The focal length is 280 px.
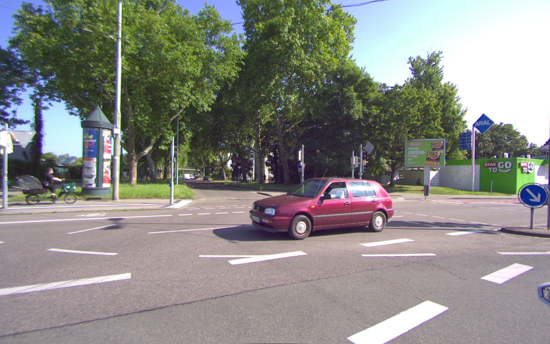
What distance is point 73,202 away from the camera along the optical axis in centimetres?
1351

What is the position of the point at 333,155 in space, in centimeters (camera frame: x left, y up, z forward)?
(-607, 196, 3070)

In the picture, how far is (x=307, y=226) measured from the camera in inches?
268

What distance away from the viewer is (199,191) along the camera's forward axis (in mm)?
23113

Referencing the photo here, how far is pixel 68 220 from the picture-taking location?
8.61 m

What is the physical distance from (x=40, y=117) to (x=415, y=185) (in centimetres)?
5012

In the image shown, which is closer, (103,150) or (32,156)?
(103,150)

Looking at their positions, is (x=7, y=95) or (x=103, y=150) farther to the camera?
(x=7, y=95)

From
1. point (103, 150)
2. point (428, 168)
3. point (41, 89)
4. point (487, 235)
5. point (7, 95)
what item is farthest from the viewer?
point (428, 168)

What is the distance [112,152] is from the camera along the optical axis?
16.0 metres

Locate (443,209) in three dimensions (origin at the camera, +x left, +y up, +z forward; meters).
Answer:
(-7.30, -1.50, 12.37)

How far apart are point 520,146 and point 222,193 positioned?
261 ft

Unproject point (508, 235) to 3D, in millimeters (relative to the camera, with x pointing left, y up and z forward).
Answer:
(-6086, -1557, 7438)

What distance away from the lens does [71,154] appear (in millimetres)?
63518

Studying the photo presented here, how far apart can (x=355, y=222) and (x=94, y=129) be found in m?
16.5

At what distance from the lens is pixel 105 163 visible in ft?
56.9

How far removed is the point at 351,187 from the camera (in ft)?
23.9

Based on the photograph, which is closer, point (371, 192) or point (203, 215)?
point (371, 192)

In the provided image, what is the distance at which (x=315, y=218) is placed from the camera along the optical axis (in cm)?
676

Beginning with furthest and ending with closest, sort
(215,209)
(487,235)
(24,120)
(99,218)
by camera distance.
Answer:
(24,120) > (215,209) > (99,218) > (487,235)

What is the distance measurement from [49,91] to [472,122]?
37971 millimetres

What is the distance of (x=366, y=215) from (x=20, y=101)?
28.3 metres

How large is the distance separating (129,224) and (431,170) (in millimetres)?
36106
